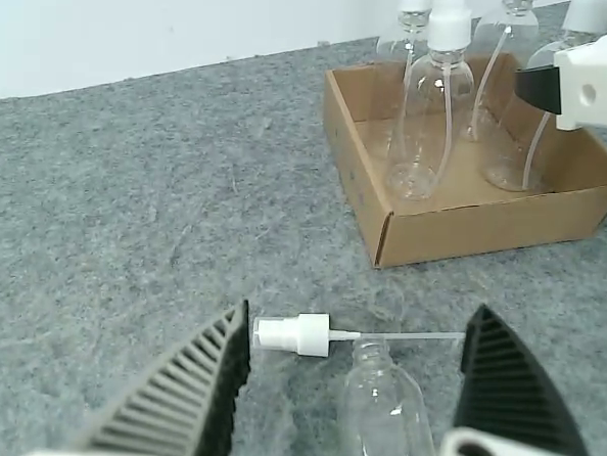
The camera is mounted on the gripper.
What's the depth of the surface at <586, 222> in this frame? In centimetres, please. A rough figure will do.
roughly 32 centimetres
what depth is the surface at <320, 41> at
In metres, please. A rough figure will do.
roughly 0.57 metres
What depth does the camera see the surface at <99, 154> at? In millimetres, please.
roughly 417 millimetres
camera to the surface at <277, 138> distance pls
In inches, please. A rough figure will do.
roughly 17 inches
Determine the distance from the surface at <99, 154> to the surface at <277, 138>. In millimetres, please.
roughly 161 millimetres
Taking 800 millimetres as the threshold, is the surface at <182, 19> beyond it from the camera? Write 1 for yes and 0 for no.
0
